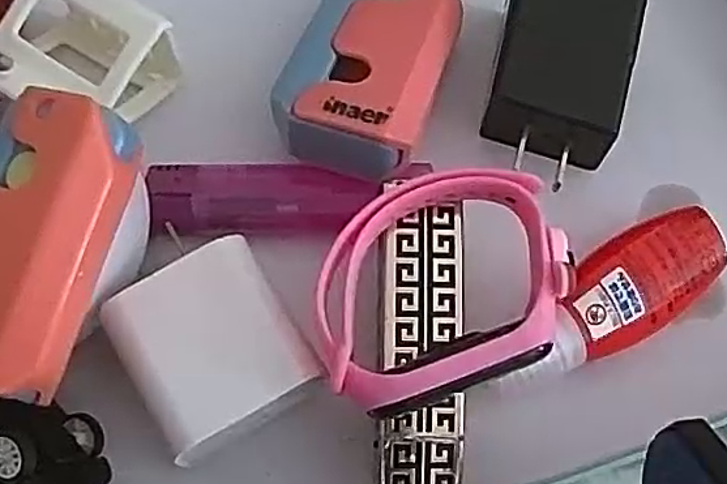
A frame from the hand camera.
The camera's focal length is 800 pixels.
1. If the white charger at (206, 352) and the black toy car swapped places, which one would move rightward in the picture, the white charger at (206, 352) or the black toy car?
the black toy car
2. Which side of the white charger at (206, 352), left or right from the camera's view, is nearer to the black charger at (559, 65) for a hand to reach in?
right
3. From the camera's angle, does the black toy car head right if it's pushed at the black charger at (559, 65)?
yes
